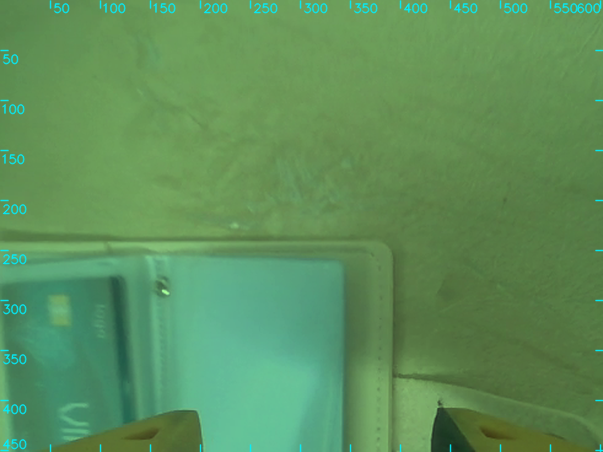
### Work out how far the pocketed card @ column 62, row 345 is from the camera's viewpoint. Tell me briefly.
About 0.182 metres from the camera.

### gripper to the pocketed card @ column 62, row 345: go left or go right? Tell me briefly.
Left!

